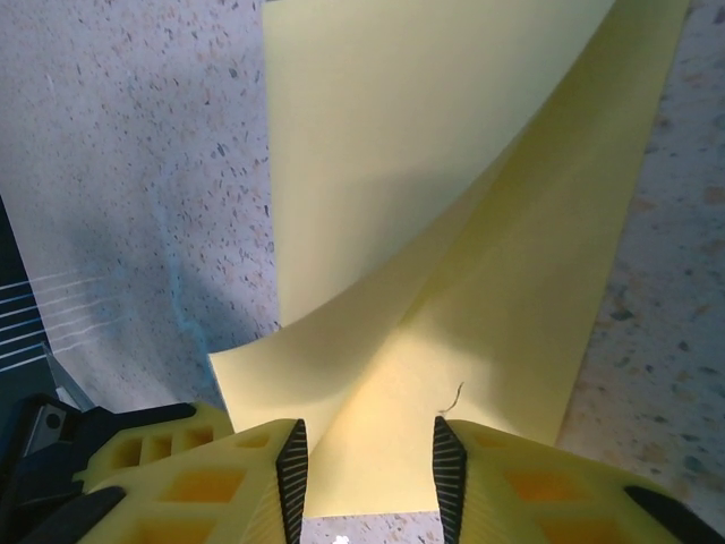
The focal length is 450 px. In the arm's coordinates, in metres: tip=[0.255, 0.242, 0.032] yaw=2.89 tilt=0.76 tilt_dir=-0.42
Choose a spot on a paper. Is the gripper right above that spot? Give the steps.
Paper: at (496, 323)
Spot straight below the gripper: (440, 390)
Offset right in the picture ≈ 0.014 m
Offset up in the picture ≈ 0.023 m
Picture right, in the arm's axes = (cos(yaw), sin(yaw)) = (cos(2.89), sin(2.89)) = (-0.969, 0.249)
Picture up, in the arm's axes = (-sin(yaw), cos(yaw)) = (-0.249, -0.969)
Move = offset right × picture right + offset up × picture up = 0.014 × (-0.969, 0.249) + 0.023 × (-0.249, -0.969) = (-0.019, -0.019) m
Target = tip + move = (0.255, 0.242) + (-0.019, -0.019) = (0.236, 0.223) m
Length of the move = √((-0.019)² + (-0.019)²) = 0.027 m
Lined up (within 0.02 m)? 0.027 ≥ 0.02, so no
